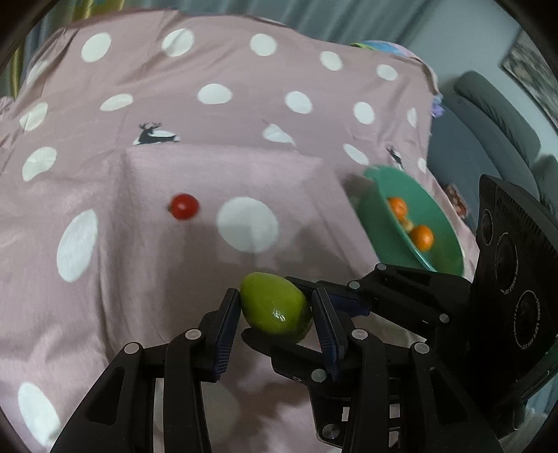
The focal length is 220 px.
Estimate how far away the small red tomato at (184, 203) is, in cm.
21.2
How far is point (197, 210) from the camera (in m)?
0.21
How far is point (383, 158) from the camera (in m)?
0.50
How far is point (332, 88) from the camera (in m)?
0.46
